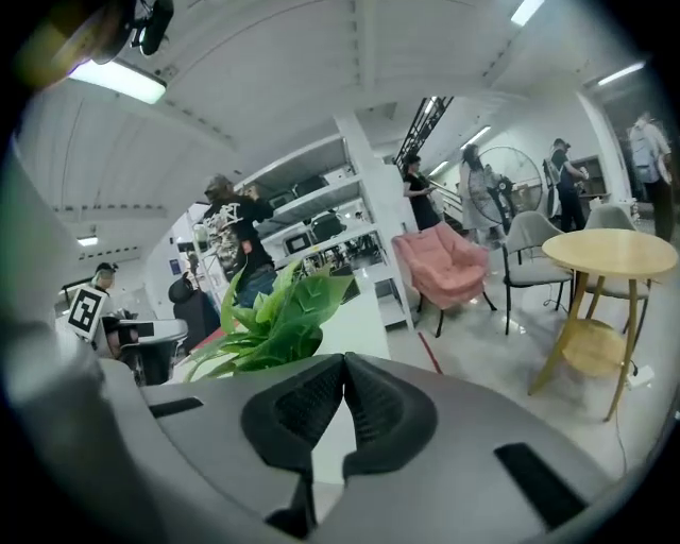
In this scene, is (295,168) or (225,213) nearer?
(225,213)

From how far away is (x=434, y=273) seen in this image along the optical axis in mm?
1167

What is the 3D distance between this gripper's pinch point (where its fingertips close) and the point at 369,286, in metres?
0.553

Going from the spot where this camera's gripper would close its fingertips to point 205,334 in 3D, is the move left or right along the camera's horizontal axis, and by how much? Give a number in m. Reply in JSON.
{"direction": "left", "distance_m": 0.883}

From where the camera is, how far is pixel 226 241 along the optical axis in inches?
38.69

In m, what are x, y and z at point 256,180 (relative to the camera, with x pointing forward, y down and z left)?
(1.381, -0.917, 0.865)

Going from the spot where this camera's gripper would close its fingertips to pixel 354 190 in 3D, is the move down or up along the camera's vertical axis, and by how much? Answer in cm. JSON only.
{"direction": "up", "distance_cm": 89.3}

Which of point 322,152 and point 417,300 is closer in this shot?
point 322,152

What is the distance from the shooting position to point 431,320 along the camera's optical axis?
152.4 cm

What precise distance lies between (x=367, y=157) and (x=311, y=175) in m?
0.688

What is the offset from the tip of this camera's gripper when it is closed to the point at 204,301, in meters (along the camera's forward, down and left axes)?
(0.778, 0.146, 0.925)

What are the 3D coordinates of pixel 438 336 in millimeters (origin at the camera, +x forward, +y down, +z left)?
(1285, 584, -858)

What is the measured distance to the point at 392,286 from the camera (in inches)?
79.21

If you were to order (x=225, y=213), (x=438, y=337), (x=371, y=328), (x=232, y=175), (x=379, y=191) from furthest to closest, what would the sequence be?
(x=232, y=175) → (x=379, y=191) → (x=438, y=337) → (x=225, y=213) → (x=371, y=328)

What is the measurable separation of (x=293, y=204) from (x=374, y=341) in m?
1.356

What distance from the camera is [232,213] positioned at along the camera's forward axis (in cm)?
97.7

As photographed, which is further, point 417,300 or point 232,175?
point 232,175

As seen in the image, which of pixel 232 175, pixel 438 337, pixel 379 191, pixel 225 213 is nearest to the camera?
pixel 225 213

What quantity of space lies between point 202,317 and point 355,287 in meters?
1.026

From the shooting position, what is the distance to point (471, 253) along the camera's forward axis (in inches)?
48.98

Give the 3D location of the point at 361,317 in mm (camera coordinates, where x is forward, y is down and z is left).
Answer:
(426, 123, -50)

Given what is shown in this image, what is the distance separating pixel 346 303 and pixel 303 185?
1.313m

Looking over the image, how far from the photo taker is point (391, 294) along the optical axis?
203.0 cm

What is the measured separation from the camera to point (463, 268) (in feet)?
4.297

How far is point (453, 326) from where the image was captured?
4.300 feet

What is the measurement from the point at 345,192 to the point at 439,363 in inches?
68.87

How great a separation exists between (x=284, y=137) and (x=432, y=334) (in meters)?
3.154
